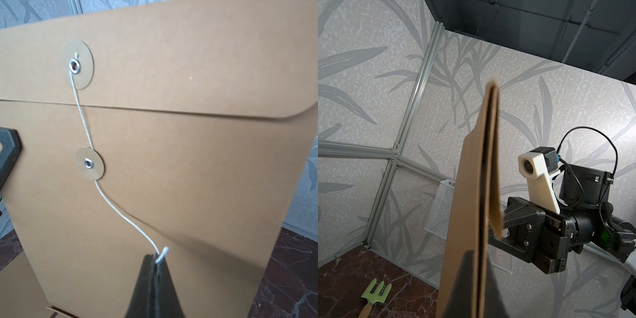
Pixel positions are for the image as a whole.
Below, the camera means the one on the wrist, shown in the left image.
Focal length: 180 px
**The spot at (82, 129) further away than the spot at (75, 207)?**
no

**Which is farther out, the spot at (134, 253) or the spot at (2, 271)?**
the spot at (2, 271)

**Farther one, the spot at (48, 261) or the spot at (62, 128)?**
the spot at (48, 261)

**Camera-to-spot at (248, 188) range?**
88 mm

